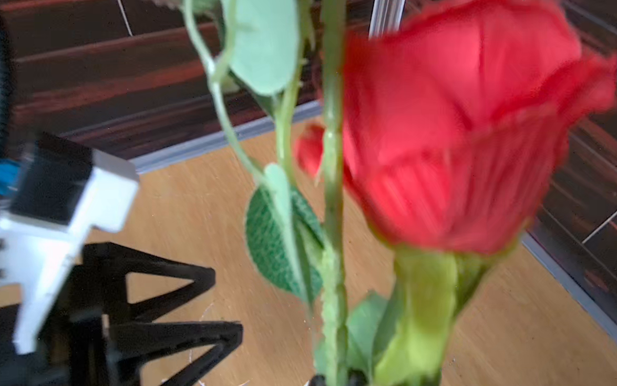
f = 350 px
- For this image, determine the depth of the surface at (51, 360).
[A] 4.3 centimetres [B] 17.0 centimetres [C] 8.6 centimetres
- [B]
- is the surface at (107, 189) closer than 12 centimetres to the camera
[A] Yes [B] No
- [B]
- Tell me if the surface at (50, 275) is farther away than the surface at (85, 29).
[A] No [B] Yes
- [A]
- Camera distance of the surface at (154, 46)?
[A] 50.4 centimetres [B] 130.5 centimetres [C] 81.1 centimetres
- [A]
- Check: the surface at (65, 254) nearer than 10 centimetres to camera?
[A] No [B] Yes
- [A]
